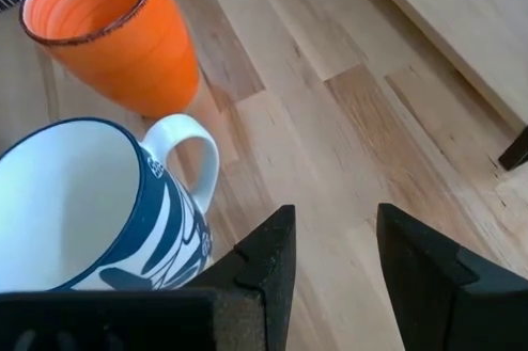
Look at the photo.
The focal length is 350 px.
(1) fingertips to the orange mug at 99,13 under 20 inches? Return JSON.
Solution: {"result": true}
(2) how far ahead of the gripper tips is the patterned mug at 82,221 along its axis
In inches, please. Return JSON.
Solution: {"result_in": 2.4}
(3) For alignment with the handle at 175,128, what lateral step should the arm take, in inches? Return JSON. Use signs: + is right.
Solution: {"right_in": -3.0}
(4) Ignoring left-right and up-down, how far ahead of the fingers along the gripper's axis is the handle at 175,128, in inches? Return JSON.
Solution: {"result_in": 2.7}
